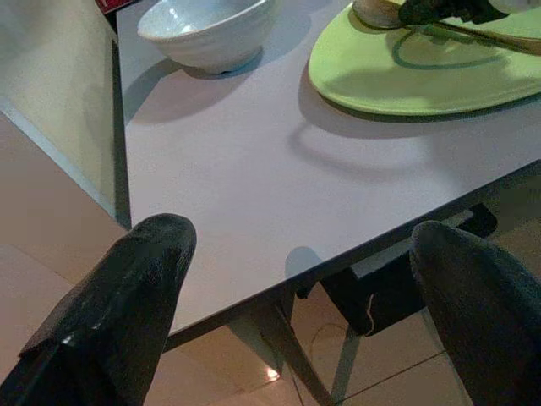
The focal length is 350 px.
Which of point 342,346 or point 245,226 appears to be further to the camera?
point 342,346

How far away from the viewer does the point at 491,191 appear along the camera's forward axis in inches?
7.47

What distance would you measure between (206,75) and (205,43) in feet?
0.21

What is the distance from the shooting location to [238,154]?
26.0 centimetres

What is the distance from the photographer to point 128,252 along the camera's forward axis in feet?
0.23

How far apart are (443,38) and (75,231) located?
36.0cm

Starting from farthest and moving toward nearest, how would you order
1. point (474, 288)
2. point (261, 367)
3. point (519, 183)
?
point (261, 367), point (519, 183), point (474, 288)

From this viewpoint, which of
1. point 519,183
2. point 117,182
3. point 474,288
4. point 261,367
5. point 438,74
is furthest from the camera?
point 261,367

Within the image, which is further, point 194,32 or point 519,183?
point 194,32

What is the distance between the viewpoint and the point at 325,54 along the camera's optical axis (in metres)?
0.30

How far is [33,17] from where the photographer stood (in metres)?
0.35

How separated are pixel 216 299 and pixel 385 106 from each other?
16.7 cm

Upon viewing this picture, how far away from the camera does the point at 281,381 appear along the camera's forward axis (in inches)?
31.63

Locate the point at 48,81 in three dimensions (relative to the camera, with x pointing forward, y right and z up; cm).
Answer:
(31.7, -21.0, 11.4)

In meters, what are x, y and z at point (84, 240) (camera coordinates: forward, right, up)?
(0.325, -0.181, -0.035)

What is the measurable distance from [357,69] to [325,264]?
0.571 feet

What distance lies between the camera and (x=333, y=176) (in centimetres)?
22.0

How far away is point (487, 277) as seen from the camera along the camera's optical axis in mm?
68

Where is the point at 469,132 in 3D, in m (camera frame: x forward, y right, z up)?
(0.211, 0.121, 0.045)

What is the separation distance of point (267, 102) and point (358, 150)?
104 mm

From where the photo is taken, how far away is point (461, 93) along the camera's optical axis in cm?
22.8

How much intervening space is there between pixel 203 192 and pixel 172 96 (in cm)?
16.2

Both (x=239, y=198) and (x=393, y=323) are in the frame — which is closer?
(x=239, y=198)
